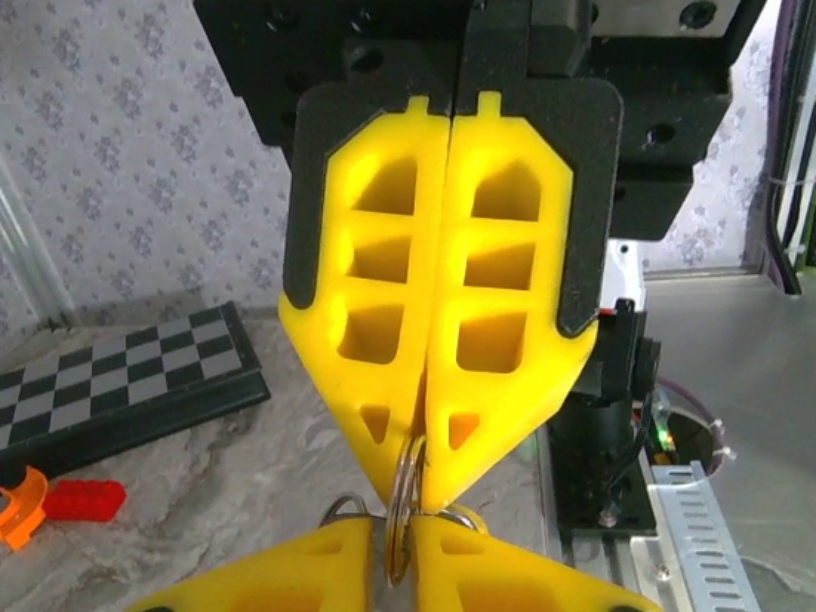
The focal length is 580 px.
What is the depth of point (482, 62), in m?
0.092
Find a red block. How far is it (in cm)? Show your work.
Position in the image: (79, 501)
Opposite edges: (45, 501), (122, 501)
Apparent size = 122 − 45 = 77 px
True size ≈ 7.2 cm
Depth = focal length × true size ÷ apparent size = 580 × 7.2 ÷ 77 = 54.2 cm
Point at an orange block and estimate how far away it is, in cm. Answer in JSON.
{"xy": [12, 528], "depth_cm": 50.6}
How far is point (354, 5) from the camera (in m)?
0.099
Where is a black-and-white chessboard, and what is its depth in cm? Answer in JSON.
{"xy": [58, 414], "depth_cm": 59.8}
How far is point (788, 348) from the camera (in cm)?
57.8
